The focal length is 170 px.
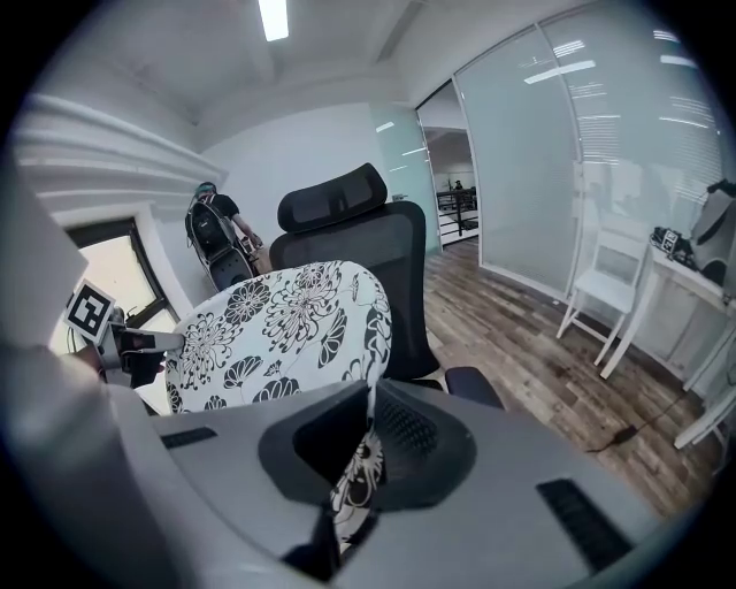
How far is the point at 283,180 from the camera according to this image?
178.3 centimetres

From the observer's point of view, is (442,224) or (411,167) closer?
(411,167)

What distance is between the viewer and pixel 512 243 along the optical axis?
143.5cm

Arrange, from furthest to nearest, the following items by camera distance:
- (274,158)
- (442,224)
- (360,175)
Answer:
(442,224) > (274,158) > (360,175)

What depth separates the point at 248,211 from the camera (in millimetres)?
1796

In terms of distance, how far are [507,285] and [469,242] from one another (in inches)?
61.69

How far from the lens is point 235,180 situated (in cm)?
160.2

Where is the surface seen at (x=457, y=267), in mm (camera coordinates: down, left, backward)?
(-343, -1108, -2066)

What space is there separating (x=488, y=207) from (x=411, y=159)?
130.1 cm

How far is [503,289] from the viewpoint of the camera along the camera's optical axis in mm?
1443

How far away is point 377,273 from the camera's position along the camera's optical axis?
492 millimetres

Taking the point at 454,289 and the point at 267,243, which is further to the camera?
the point at 267,243

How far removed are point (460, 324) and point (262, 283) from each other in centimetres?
136.3

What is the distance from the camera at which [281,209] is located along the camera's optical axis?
50.2 cm

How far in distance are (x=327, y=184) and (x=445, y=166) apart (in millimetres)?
2787

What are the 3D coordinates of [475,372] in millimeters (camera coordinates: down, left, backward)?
(161, -217, -309)

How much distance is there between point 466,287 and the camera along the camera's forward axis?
165.6 centimetres
